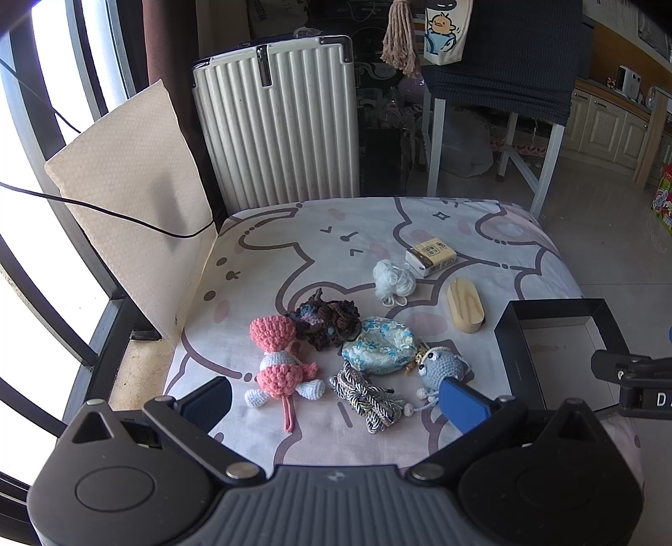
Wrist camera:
- Estimate the distance between the camera and the spot at pixel [379, 290]. I need it in cm. A rough figure will do.
- 47 centimetres
- Could you estimate how far the spot at pixel [315, 423] is from the camera? I need it in cm. A rough figure will do.
- 37 centimetres
- how far away is the spot at pixel [358, 412] from the spot at pixel [206, 318]
I need it in cm. A rough figure will do.
- 31 centimetres
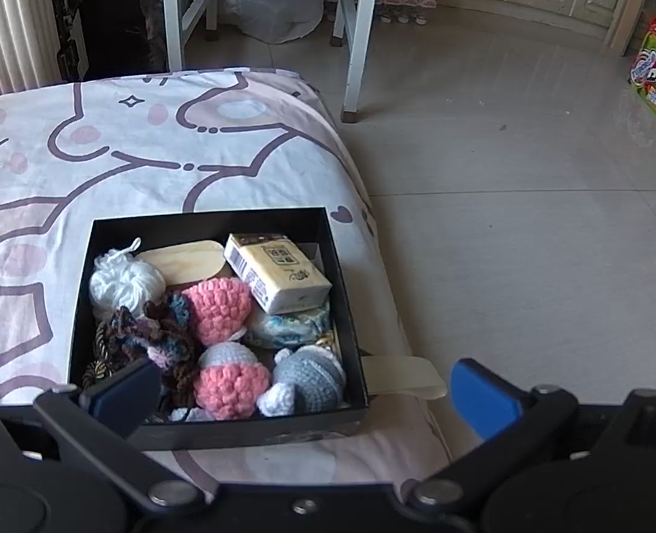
- Estimate the distance between the camera and the spot at pixel [434, 29]. I need it in cm. A rough figure will do.
- 127 centimetres
- Could you estimate how far the spot at pixel [125, 340] is from the camera? I need it in cm. A rough figure will do.
- 29 centimetres
- how far away is the spot at pixel [575, 107] from the spot at pixel [434, 29]
I need it in cm. A rough figure will do.
- 50 centimetres
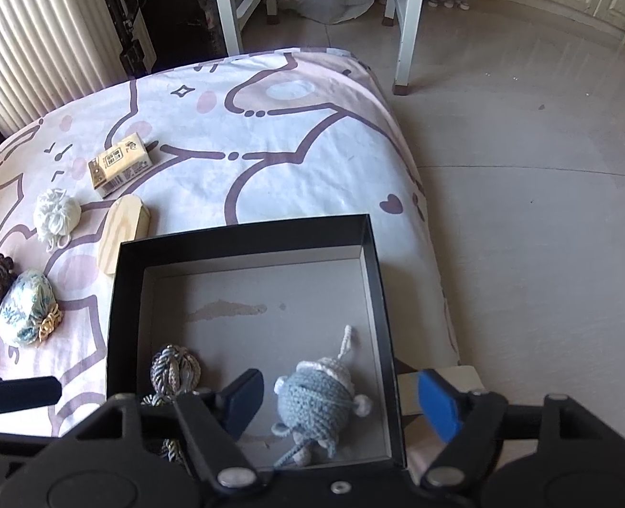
- Estimate the distance between the camera and the spot at pixel [197, 451]. I need it in cm. A rough figure will do.
- 6 centimetres
- Could you estimate how far the spot at pixel [327, 42] is from the camera? I need it in cm. A rough figure will do.
- 82 centimetres
- how far away is the spot at pixel [237, 182] from the spot at pixel [253, 219]
I need it in cm. A rough figure will do.
- 5 centimetres
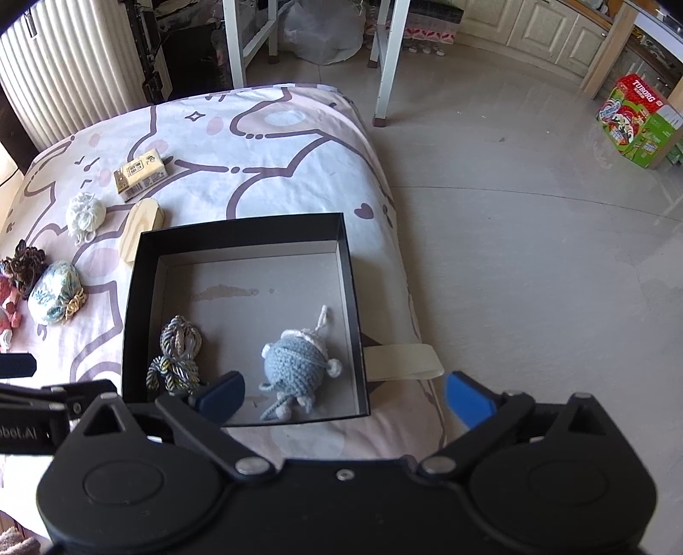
- Estimate the distance between the camera and the spot at pixel [177, 232]. I need it in cm. A rough figure will do.
- 27 centimetres
- Could you estimate how far the spot at pixel [121, 297] is from the camera? I need it in cm. A rough figure will do.
- 30 centimetres
- how far away is the spot at pixel [526, 106] from the spot at pixel [231, 235]
I need it in cm. A rough figure will do.
- 116 centimetres
